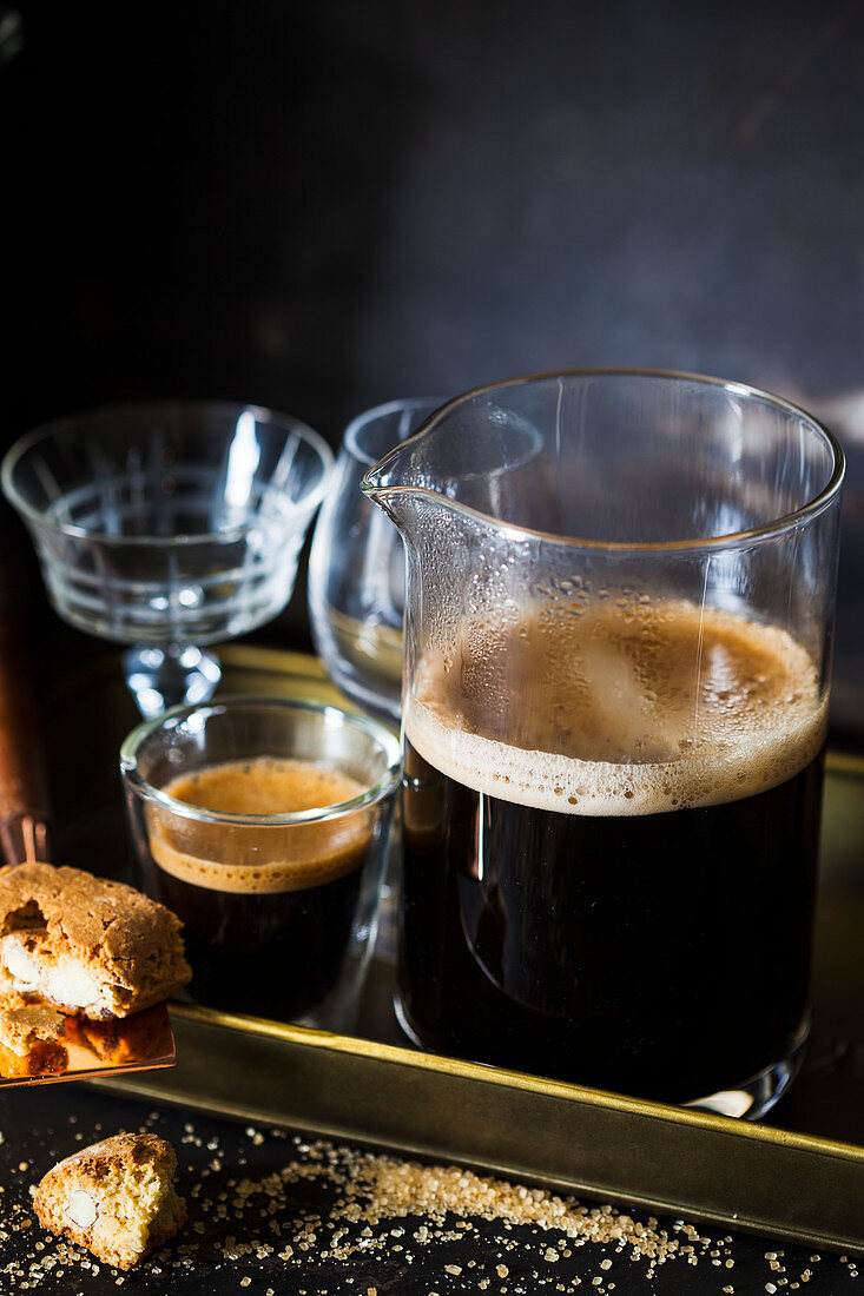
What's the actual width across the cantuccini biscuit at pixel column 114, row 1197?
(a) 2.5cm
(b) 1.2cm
a
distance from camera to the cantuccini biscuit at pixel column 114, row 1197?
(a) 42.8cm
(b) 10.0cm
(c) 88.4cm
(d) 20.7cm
a
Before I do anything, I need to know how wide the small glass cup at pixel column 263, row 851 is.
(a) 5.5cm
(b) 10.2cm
a
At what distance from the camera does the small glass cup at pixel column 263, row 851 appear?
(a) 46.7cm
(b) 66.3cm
a
